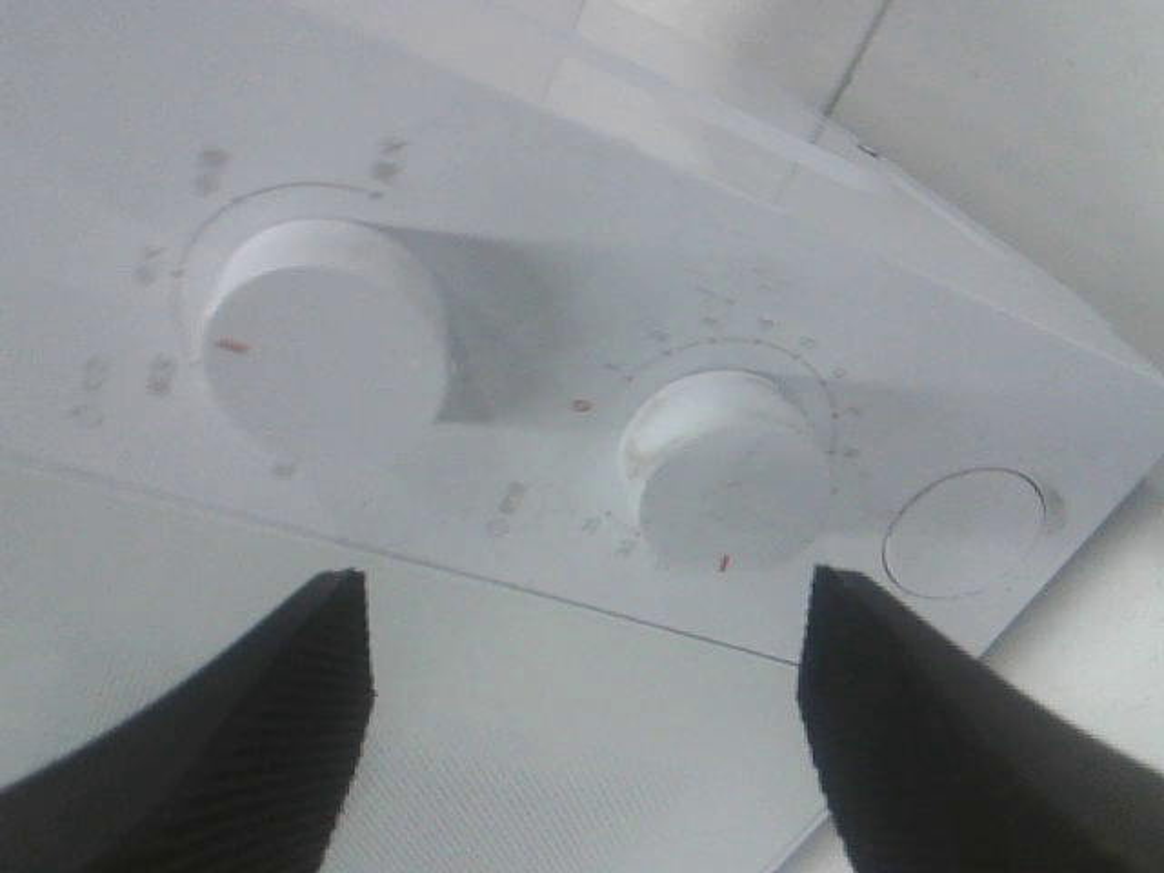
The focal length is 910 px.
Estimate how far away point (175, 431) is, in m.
0.158
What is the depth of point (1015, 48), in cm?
29.0
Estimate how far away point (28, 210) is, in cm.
13.5
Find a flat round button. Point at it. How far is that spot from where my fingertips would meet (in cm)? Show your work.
Where the fingertips would meet: at (584, 639), depth: about 12.0 cm
Flat round button: at (964, 531), depth: about 18.9 cm
Forward = object depth - fingertip depth = 18.9 - 12.0 = 6.9 cm
Right of the fingertips: about 7.9 cm
Down from the fingertips: about -0.5 cm
Total distance = sqrt(forward^2 + right^2 + down^2) = sqrt(6.9^2 + 7.9^2 + (-0.5)^2) = 10.5 cm
